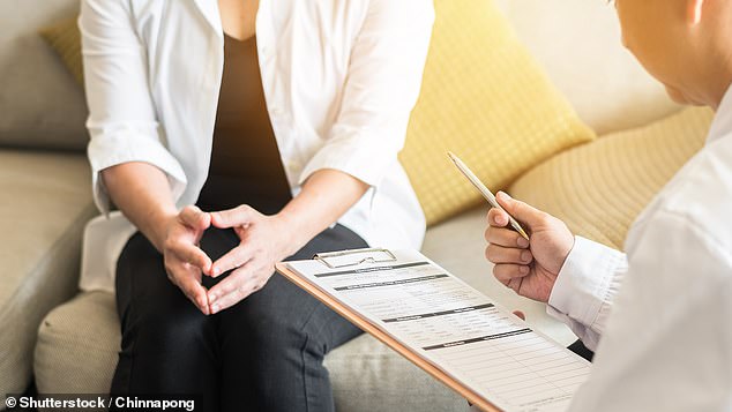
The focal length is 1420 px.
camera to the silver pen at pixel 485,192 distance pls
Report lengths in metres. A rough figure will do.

approx. 1.6 m

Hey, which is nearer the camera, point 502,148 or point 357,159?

point 357,159

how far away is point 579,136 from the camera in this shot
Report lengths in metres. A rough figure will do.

approx. 2.3 m

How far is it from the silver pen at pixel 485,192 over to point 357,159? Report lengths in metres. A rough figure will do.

approx. 0.4 m

